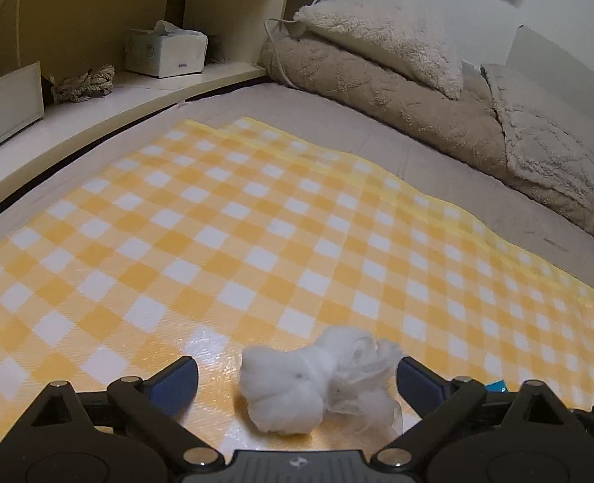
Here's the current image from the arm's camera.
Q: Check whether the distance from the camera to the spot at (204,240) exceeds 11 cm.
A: Yes.
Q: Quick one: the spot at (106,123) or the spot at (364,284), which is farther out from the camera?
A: Between the spot at (364,284) and the spot at (106,123), the more distant from the lens is the spot at (106,123).
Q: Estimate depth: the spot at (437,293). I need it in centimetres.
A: The spot at (437,293) is at a depth of 24.8 cm.
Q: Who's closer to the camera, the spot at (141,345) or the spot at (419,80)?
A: Between the spot at (141,345) and the spot at (419,80), the one closer to the camera is the spot at (141,345).
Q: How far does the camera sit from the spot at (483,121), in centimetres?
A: The camera sees the spot at (483,121) at a depth of 56.9 cm.
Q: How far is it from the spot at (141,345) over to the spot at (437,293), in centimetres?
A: The real-world distance between the spot at (141,345) and the spot at (437,293) is approximately 22.0 cm.
